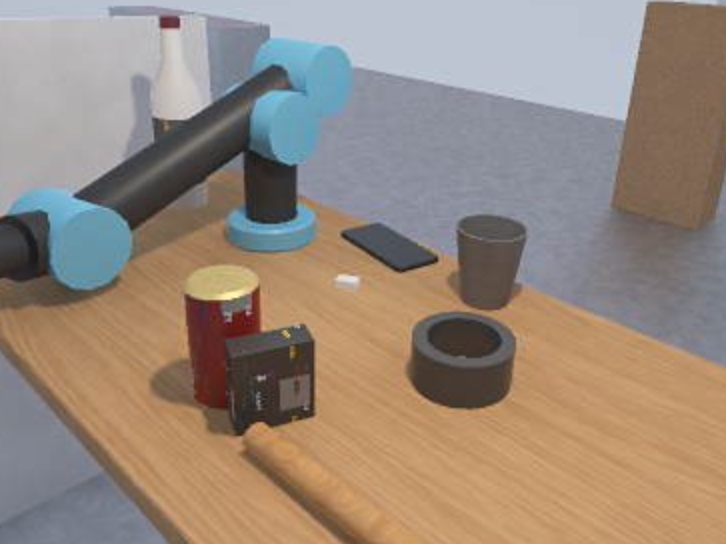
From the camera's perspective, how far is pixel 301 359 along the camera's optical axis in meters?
0.580

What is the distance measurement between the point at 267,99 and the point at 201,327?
400mm

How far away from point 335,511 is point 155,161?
1.685 feet

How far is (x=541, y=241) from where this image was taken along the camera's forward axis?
2622 millimetres

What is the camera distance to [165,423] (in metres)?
0.607

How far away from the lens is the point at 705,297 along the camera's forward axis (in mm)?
2196

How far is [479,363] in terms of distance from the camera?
0.609m

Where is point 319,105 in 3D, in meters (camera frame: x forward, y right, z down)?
(0.908, -0.060, -0.237)

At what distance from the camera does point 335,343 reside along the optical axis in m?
0.728

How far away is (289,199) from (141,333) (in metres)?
0.298

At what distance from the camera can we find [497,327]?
66.8cm

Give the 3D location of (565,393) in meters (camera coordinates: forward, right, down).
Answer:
(0.647, 0.206, 0.122)

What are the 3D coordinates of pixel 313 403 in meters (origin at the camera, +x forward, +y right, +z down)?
(0.606, -0.044, 0.119)

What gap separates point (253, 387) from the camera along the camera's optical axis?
0.573 meters

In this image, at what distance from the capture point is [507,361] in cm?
61.7
